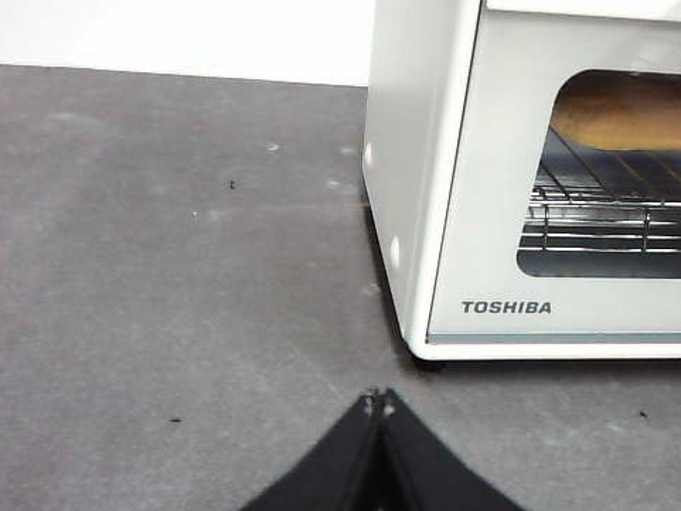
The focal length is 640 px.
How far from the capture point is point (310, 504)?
84 mm

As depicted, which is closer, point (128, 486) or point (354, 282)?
point (128, 486)

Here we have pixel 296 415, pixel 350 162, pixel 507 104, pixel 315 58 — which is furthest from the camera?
pixel 315 58

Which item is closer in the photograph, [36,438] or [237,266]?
[36,438]

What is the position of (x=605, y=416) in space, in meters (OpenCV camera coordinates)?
(0.124, 0.076, 0.293)

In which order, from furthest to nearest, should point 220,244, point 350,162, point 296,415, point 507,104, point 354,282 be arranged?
point 350,162 > point 220,244 > point 354,282 > point 296,415 > point 507,104

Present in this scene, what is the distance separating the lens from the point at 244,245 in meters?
0.406

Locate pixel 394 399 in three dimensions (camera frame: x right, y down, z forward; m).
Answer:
(0.010, 0.028, 0.122)

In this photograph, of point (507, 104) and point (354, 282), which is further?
point (354, 282)

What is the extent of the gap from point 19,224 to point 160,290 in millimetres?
118

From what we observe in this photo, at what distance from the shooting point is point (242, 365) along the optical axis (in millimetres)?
310

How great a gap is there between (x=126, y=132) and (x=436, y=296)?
37.6 centimetres

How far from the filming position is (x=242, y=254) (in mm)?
398

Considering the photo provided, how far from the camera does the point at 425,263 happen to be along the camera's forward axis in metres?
0.264

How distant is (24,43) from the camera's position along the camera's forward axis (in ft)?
2.225

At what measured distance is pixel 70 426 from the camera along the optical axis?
0.893 feet

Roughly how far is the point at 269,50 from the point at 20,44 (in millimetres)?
247

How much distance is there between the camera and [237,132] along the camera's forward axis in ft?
1.870

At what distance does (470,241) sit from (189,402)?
143 millimetres

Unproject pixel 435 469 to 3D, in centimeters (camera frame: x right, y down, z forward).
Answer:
(1.4, 3.1, 9.2)

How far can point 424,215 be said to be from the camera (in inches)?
10.17

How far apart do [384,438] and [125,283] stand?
0.287 meters

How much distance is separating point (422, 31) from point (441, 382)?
6.29 inches
